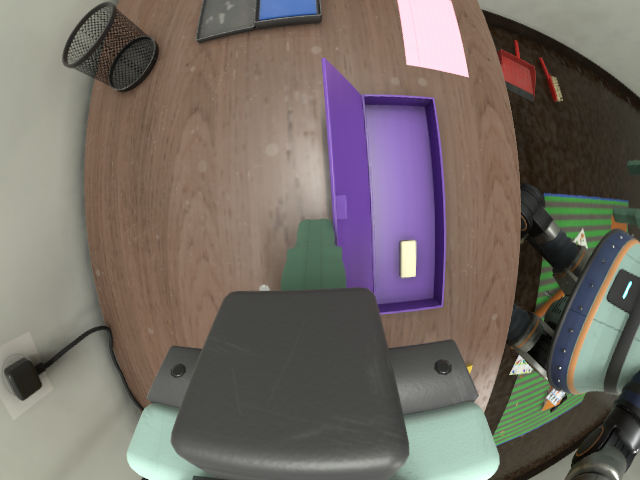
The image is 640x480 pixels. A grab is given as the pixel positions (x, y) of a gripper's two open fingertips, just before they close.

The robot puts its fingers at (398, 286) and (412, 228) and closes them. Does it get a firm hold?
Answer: Yes

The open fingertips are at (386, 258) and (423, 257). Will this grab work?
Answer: Yes

